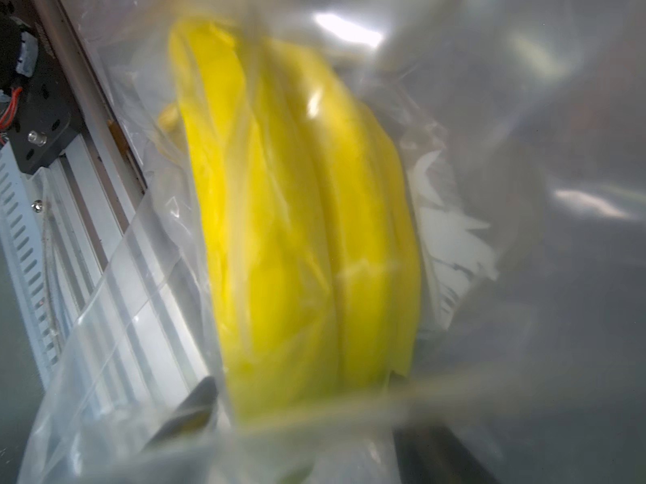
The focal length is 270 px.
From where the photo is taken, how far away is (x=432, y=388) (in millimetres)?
137

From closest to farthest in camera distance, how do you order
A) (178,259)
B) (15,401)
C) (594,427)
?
(594,427)
(178,259)
(15,401)

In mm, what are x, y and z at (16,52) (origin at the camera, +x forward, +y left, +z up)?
(208, 259, 150)

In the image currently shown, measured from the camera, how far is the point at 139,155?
0.639 ft

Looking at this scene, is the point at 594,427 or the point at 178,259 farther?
the point at 178,259

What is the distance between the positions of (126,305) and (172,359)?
0.052m

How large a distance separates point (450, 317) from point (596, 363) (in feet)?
0.184

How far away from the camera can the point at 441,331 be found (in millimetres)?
138

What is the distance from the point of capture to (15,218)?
0.219 metres

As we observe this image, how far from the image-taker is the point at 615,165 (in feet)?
0.417

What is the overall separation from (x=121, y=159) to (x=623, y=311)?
0.303m

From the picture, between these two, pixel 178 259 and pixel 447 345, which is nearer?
pixel 447 345

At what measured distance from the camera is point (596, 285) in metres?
0.125

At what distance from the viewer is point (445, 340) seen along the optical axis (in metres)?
0.137

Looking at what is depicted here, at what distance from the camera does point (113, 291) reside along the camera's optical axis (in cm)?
18.9

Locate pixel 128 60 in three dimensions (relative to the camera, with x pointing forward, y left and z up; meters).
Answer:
(0.203, 0.155, 0.135)

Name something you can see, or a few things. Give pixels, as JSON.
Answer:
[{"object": "curved yellow banana", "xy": [281, 234]}]

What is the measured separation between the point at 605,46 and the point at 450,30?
67mm
